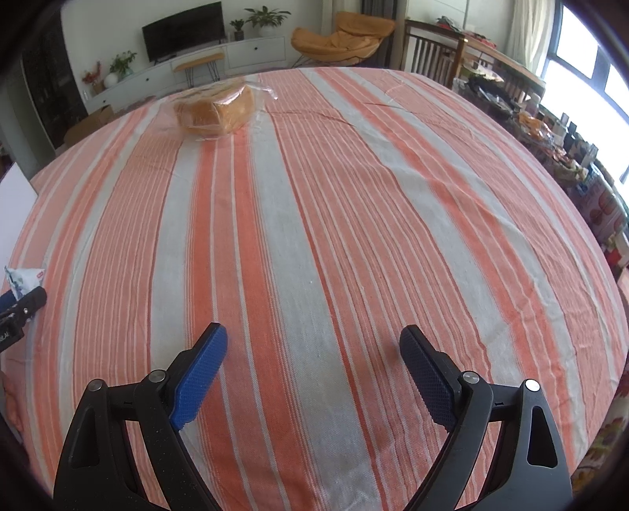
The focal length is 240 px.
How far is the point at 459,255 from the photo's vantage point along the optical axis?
0.478 feet

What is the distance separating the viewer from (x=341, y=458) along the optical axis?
86 mm

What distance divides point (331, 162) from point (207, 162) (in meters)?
0.116

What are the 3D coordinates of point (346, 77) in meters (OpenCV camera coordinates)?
(0.064, -0.331, 0.348)

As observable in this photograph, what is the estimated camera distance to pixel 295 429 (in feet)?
0.311

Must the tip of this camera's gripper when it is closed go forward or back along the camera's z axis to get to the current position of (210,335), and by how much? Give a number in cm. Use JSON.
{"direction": "back", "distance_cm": 2.9}

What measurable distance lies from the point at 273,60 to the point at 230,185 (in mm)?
2633

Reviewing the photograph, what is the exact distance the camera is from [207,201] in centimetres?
17.2

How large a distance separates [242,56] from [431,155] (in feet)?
8.550

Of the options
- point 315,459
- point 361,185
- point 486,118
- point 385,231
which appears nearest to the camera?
point 315,459

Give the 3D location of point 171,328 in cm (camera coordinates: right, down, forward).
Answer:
(-8.1, 4.0, 12.0)

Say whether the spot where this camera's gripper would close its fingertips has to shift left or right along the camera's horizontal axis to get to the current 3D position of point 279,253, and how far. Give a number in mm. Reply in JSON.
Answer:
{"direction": "left", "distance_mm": 20}

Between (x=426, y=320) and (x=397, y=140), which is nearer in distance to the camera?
(x=426, y=320)

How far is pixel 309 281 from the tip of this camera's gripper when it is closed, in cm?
2.5

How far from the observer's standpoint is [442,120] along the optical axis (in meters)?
0.265

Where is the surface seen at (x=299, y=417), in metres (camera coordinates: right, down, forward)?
(-0.006, 0.075, 0.098)

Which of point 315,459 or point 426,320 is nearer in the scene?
point 315,459

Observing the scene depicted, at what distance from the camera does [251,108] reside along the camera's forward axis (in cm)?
23.4

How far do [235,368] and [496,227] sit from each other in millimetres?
218

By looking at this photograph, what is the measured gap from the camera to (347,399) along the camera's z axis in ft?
0.337

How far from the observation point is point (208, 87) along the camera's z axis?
0.208 meters

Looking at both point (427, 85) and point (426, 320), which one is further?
point (427, 85)

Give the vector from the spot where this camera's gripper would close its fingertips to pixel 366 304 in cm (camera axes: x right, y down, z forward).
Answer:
(2.9, -1.2, 0.0)

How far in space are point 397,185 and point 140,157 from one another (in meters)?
0.285

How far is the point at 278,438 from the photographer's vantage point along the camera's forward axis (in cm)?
9.2

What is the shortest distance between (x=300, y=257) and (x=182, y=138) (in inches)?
8.71

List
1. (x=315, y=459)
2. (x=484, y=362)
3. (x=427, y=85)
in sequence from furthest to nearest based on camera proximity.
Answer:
(x=427, y=85), (x=484, y=362), (x=315, y=459)
